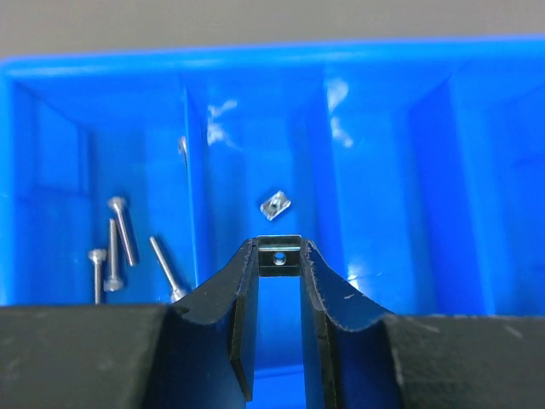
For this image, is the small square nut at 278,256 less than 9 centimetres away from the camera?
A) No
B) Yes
A) No

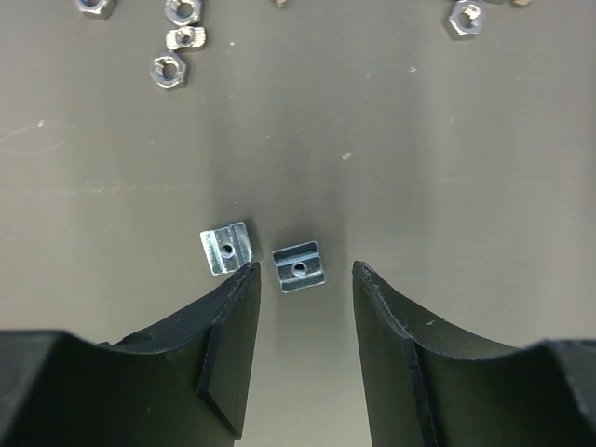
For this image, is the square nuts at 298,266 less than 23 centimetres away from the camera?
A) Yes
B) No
A) Yes

